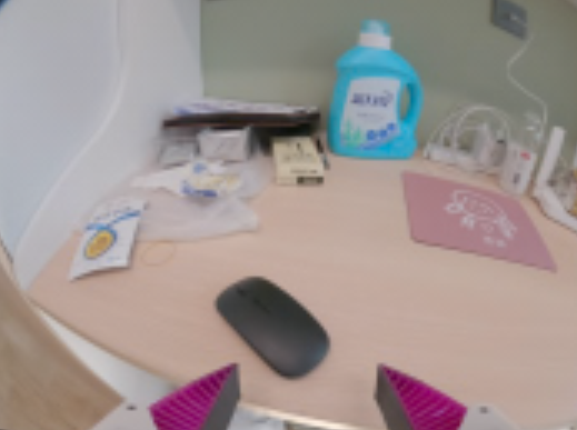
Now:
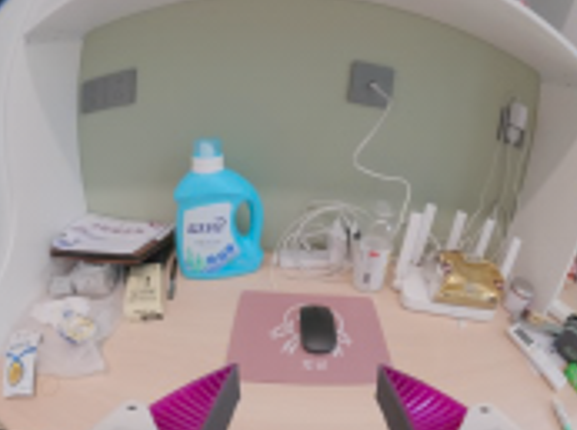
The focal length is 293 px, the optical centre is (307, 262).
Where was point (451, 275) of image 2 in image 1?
out of view
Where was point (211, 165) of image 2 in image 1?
[380, 42]
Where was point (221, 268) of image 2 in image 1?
[379, 146]
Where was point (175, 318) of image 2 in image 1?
[335, 185]
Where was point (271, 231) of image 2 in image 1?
[418, 126]
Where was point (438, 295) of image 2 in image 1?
[572, 208]
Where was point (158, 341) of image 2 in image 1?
[322, 203]
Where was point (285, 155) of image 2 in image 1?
[438, 55]
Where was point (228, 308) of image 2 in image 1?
[393, 182]
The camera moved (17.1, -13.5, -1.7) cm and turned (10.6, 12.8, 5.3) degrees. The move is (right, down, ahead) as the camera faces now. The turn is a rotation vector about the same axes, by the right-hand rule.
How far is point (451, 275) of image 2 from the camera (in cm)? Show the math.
Same point in image 1: out of view, so can't triangulate
Depth ≈ 52.2 cm
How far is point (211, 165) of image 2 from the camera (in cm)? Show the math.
Same point in image 1: (380, 42)
Lens distortion: too large to triangulate
Depth ≈ 48.1 cm
